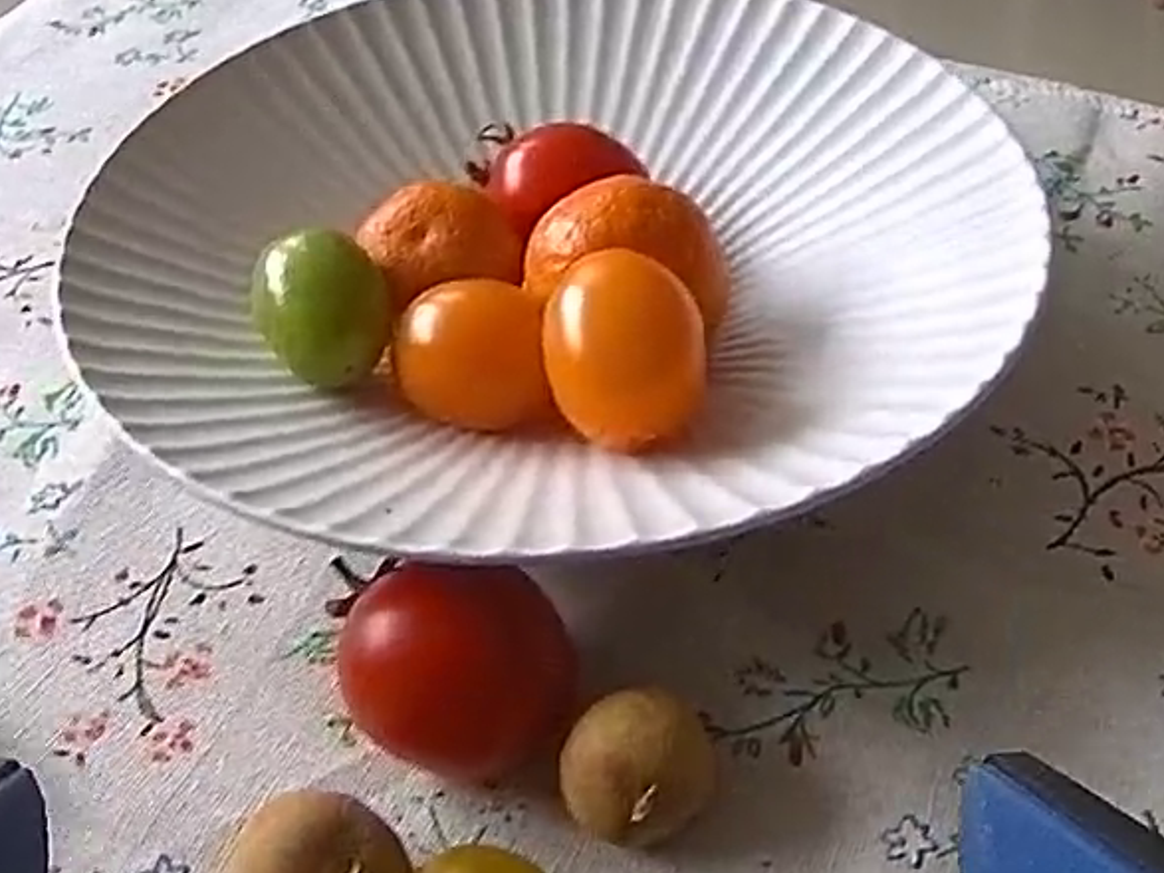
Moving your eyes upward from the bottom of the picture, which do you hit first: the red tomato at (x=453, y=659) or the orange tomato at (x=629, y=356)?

the red tomato

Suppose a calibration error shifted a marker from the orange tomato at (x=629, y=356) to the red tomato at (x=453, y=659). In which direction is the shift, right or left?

left

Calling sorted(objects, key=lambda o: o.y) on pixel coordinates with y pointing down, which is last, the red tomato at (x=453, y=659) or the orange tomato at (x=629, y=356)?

the red tomato

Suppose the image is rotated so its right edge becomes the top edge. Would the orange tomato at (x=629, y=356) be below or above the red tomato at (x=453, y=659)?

above

